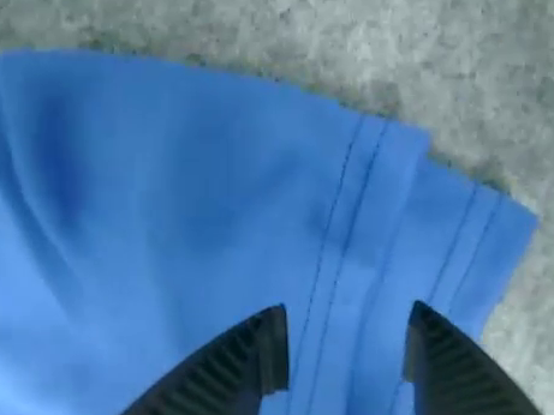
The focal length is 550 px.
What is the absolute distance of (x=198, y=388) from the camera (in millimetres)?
103

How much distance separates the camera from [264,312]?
0.129 metres

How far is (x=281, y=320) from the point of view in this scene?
0.128 m

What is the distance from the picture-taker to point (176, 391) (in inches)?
3.96

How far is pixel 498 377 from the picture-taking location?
9.1 centimetres

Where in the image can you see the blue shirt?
(177,217)

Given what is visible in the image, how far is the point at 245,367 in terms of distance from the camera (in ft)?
0.363

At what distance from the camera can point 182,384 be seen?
0.103 meters

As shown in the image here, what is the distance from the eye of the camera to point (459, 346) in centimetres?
10.3
